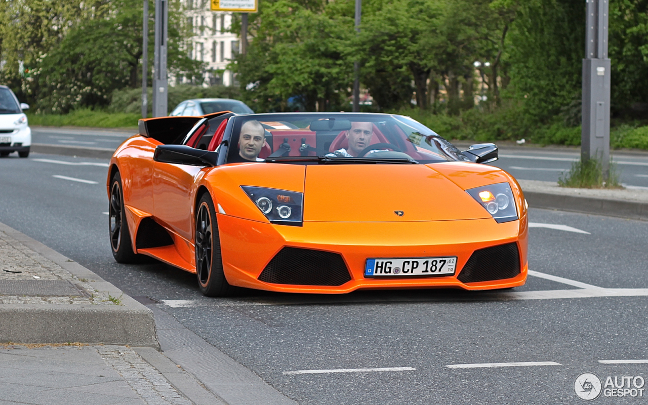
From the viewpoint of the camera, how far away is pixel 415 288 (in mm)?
6281

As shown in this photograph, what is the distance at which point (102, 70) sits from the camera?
6153 cm

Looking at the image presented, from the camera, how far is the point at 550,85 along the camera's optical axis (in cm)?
3219

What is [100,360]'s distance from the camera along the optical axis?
445 centimetres

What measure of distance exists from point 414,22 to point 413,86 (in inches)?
244

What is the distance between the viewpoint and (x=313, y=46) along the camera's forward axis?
136 ft

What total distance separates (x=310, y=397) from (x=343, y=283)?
6.14ft

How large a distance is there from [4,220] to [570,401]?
27.5 feet

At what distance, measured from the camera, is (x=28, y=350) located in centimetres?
458

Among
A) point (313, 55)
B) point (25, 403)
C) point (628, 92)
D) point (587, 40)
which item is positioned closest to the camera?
point (25, 403)

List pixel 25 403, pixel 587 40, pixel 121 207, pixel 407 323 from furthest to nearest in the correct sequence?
pixel 587 40, pixel 121 207, pixel 407 323, pixel 25 403

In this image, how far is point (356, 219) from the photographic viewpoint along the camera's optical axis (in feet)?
19.5

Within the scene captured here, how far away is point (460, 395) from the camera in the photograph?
13.5ft

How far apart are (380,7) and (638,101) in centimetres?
1802

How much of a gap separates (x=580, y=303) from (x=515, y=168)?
583 inches

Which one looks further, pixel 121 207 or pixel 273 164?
pixel 121 207

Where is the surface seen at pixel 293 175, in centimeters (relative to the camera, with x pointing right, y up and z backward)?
(-18, 16, -620)

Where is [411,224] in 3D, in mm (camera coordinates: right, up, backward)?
(501, -123, -5965)

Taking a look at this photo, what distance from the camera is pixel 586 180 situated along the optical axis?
14352 mm

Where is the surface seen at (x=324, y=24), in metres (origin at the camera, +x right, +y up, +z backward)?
(0.03, 6.93, -40.50)

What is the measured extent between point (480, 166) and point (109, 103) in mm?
59083

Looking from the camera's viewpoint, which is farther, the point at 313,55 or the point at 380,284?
the point at 313,55

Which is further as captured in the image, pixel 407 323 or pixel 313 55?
pixel 313 55
